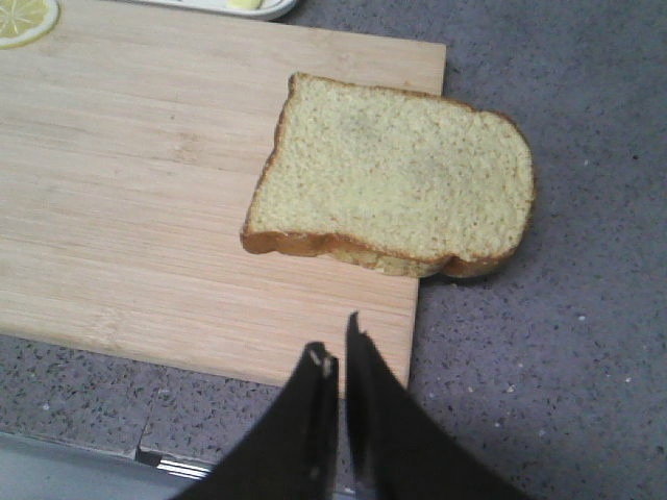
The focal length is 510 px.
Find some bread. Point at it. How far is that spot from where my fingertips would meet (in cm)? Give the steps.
Where the fingertips would meet: pixel (343, 378), depth: about 11.7 cm
Bread: pixel (403, 182), depth: about 26.7 cm
Ahead = object depth - fingertip depth = 26.7 - 11.7 = 15.0 cm
Right of the fingertips: about 3.5 cm
Down from the fingertips: about -6.1 cm
Total distance = sqrt(ahead^2 + right^2 + down^2) = sqrt(15.0^2 + 3.5^2 + (-6.1)^2) = 16.6 cm
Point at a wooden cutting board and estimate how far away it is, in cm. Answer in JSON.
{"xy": [140, 111], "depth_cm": 31.3}
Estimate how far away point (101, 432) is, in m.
0.237
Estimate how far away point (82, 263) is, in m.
0.262
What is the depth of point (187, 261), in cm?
26.3
